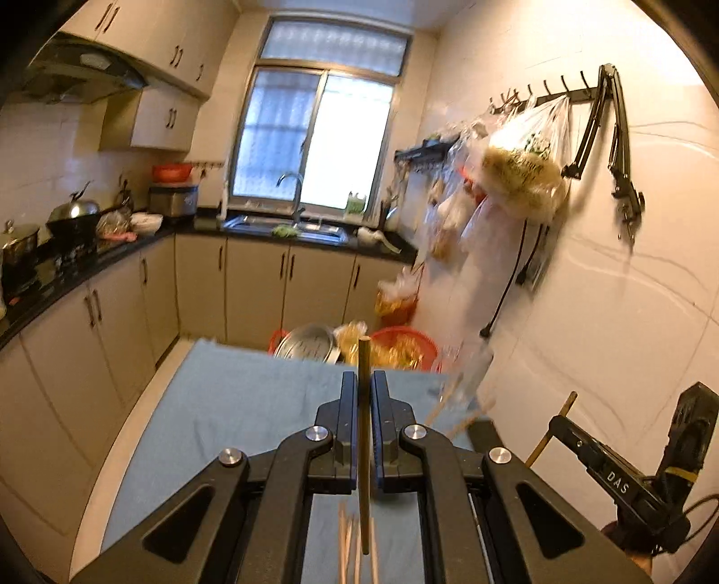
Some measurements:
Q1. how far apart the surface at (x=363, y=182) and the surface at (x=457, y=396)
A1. 1800 mm

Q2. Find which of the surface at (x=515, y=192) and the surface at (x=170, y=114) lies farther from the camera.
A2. the surface at (x=170, y=114)

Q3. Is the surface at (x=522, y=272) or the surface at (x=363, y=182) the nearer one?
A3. the surface at (x=522, y=272)

